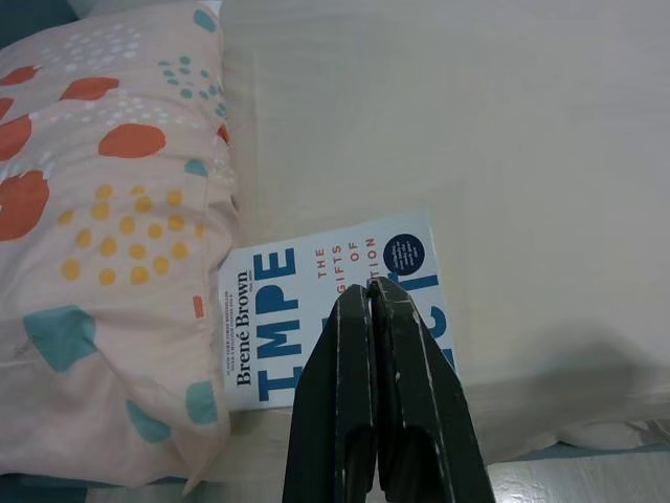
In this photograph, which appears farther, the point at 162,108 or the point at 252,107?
the point at 252,107

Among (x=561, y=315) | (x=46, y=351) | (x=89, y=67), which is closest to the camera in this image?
(x=46, y=351)

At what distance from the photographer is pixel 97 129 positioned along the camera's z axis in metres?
0.389

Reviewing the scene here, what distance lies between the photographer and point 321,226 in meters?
0.431

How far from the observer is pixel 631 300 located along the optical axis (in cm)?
33.3

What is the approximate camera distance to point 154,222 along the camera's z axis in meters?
0.350

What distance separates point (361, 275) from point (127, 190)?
0.691ft

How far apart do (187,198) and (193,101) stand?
0.155 metres

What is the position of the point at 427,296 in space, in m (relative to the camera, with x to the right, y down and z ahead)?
(0.073, 0.039, 0.336)

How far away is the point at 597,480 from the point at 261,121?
0.772 m

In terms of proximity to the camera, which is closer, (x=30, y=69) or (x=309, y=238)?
(x=309, y=238)

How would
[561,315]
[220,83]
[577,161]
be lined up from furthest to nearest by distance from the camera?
[220,83], [577,161], [561,315]

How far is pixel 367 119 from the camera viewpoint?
1.636ft

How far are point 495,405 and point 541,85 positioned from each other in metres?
0.358

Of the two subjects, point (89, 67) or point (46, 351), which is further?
point (89, 67)

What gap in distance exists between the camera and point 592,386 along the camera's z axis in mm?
320

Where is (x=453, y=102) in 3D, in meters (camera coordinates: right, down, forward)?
(0.136, -0.168, 0.485)

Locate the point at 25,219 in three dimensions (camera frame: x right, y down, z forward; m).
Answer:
(-0.249, -0.022, 0.334)

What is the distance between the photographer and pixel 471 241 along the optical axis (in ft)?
1.261

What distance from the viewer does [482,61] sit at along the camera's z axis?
0.514 meters

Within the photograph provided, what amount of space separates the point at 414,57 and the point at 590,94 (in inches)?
8.42

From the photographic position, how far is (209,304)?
33.9 cm

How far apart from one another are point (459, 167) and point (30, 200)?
1.285ft
